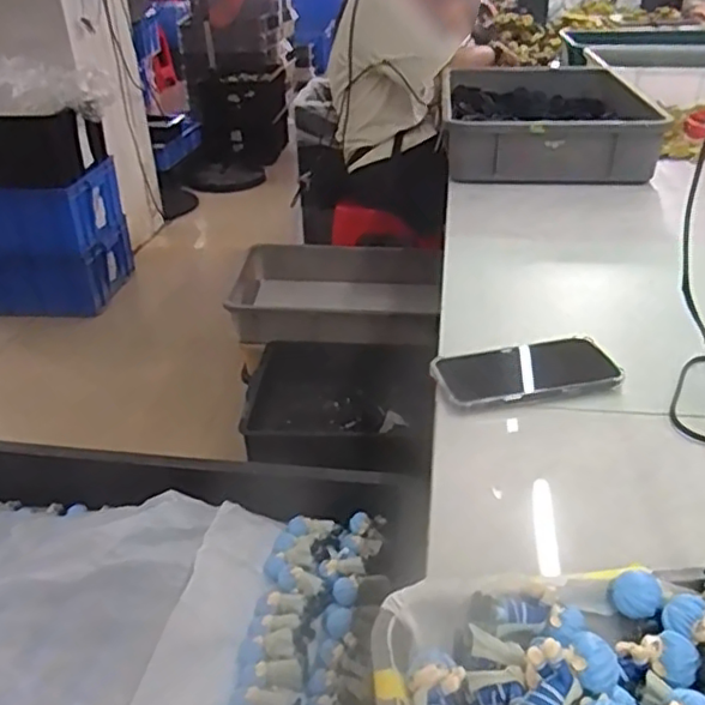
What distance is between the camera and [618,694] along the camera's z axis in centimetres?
33.8

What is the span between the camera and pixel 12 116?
2.06 metres

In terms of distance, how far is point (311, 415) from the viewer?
1.41 metres

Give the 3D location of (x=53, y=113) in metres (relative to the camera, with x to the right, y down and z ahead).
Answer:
(-0.904, -0.723, 2.113)

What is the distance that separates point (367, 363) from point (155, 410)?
2.729ft

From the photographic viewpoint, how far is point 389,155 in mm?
1792

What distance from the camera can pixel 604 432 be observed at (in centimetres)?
57.6

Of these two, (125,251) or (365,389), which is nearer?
(365,389)

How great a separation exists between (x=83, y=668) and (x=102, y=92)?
1928mm

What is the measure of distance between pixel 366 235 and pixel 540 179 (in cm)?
82.4

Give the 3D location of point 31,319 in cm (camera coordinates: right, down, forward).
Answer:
(-110.2, -11.3, 240.1)

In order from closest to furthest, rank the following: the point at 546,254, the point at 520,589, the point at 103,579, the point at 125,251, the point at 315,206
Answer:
the point at 520,589 → the point at 103,579 → the point at 546,254 → the point at 315,206 → the point at 125,251

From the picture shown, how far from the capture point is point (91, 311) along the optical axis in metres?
2.47

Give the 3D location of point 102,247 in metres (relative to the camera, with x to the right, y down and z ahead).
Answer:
(-0.877, -0.368, 2.450)

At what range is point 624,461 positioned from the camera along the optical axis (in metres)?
0.55

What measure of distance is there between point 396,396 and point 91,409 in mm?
1054

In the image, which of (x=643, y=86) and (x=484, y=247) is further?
(x=643, y=86)

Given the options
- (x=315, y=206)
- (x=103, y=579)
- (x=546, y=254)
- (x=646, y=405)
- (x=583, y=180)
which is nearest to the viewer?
(x=646, y=405)

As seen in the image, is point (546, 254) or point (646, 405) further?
point (546, 254)

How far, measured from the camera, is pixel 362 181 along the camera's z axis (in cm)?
185.4

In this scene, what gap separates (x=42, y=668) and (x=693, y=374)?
2.221ft

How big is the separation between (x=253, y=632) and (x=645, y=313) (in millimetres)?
530

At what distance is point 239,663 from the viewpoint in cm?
65.6
